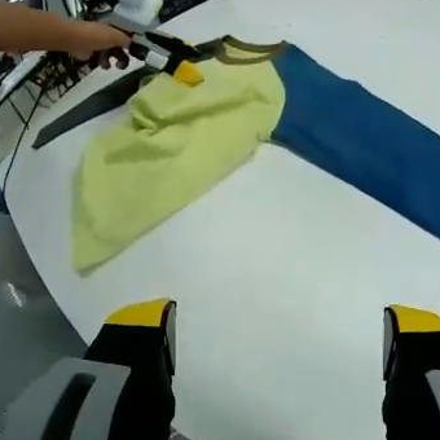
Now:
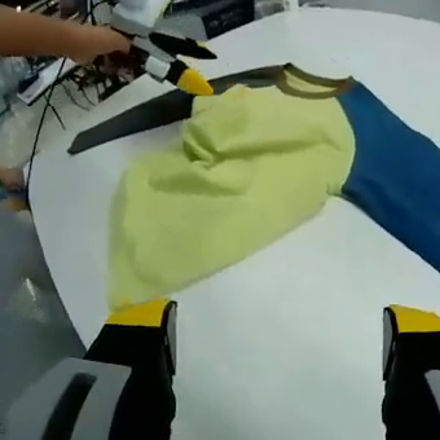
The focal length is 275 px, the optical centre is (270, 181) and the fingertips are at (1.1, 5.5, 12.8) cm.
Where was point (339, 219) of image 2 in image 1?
[270, 161]
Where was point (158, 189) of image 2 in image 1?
[110, 162]
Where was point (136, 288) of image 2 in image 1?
[96, 249]
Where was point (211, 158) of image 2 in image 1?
[154, 126]
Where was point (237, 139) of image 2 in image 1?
[177, 106]
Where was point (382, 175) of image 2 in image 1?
[311, 120]
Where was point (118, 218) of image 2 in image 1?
[78, 193]
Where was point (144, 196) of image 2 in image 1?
[99, 170]
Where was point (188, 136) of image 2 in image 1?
[134, 110]
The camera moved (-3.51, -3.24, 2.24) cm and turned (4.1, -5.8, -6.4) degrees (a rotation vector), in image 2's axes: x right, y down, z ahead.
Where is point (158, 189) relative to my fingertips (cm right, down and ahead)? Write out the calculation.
Match in image 1: (110, 162)
Lens distortion: too large to triangulate
Depth by eye: about 30.5 cm
Right of the camera: about -13.2 cm
Down from the camera: about 0.9 cm
Offset = (right, down, depth) - fingertips = (-13.2, 0.9, 30.5) - (1.1, 5.5, 12.8) = (-14.3, -4.6, 17.7) cm
Between the fingers? no
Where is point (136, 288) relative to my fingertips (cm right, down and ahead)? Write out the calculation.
Match in image 1: (96, 249)
Lens distortion: too large to triangulate
Depth by eye: about 21.6 cm
Right of the camera: about -12.3 cm
Down from the camera: about 9.8 cm
Offset = (right, down, depth) - fingertips = (-12.3, 9.8, 21.6) - (1.1, 5.5, 12.8) = (-13.4, 4.3, 8.8) cm
Between the fingers? no
